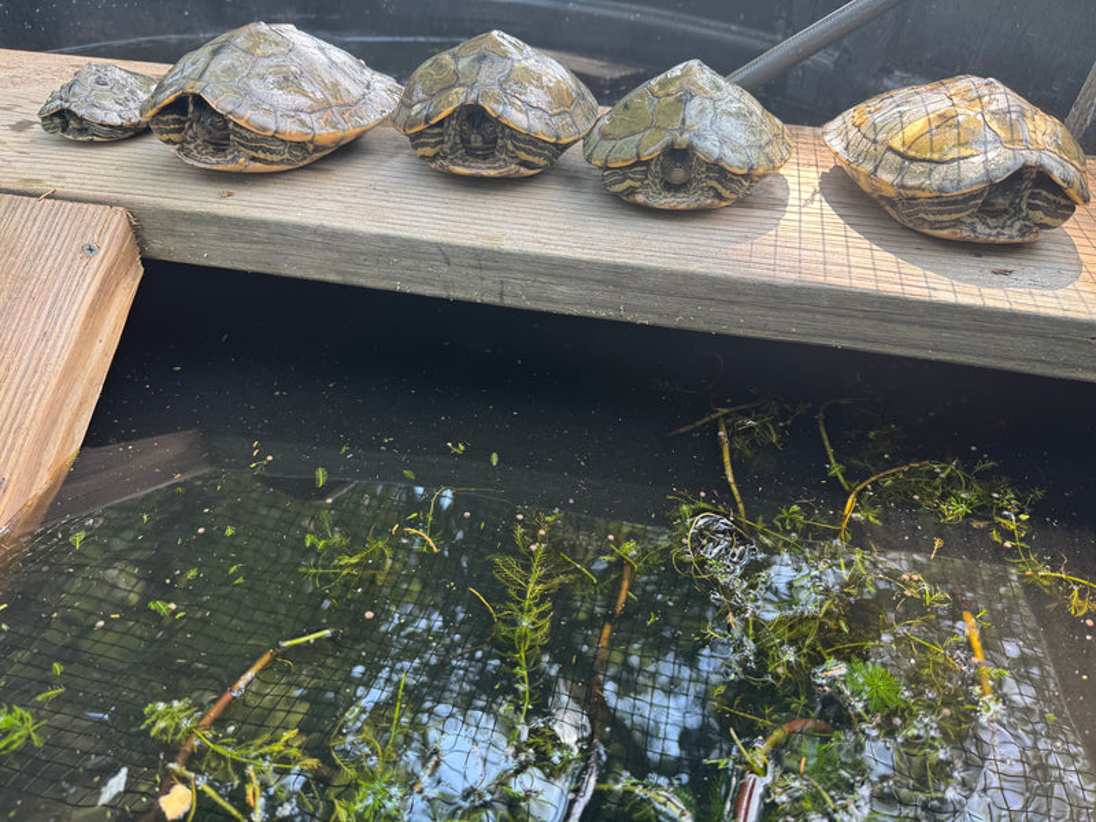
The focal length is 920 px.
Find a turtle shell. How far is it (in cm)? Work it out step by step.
Pixel: (962, 160)
Edges: (822, 130), (1088, 191)
Size in the image = √((1088 - 822)² + (191 - 130)²) = 273 px
Actual size ≈ 13.3 cm
Depth = focal length · actual size / size in the image = 920 · 13.3 / 273 = 44.8 cm
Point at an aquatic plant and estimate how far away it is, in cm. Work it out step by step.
Pixel: (526, 603)
Edges: (521, 724), (540, 515)
Size in the image = √((540 - 521)² + (724 - 515)²) = 210 px
Actual size ≈ 9.4 cm
Depth = focal length · actual size / size in the image = 920 · 9.4 / 210 = 41.2 cm
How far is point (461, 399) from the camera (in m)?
0.524
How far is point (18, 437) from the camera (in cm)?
43.0
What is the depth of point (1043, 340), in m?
0.432
